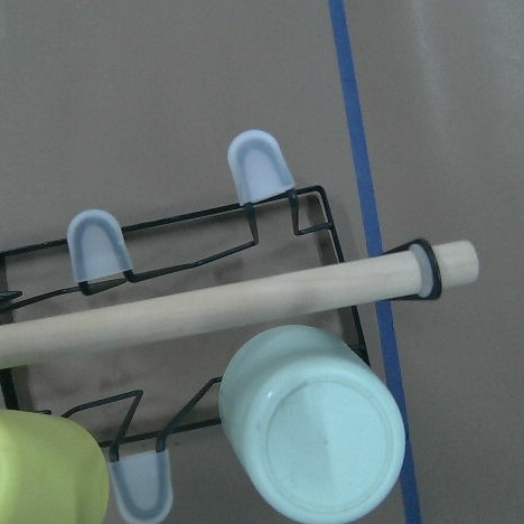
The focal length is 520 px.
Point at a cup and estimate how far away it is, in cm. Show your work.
Position in the image: (314, 428)
Endpoints: (243, 465), (381, 382)
Size in pixels = sqrt((381 - 243)**2 + (465 - 382)**2) = 161 px
Actual size ~ 5.7 cm
Distance from the camera = focal length * actual size / size in pixels = 520 * 5.7 / 161 = 18.4 cm
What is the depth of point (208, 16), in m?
0.359
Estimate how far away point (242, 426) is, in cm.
18.9
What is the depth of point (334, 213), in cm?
34.6
